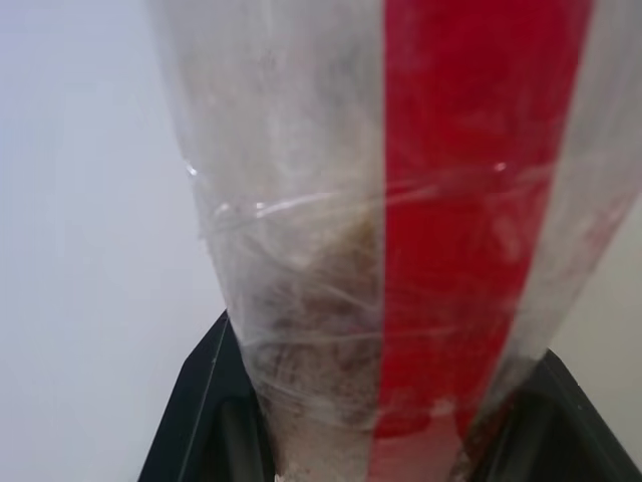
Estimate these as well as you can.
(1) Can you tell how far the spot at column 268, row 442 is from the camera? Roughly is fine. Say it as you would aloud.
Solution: seven centimetres
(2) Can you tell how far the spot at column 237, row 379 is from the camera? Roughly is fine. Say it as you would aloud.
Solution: six centimetres
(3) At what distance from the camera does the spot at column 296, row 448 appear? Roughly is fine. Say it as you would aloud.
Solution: six centimetres
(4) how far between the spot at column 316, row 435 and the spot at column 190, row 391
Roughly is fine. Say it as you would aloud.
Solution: two centimetres
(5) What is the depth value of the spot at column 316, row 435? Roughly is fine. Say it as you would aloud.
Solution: six centimetres
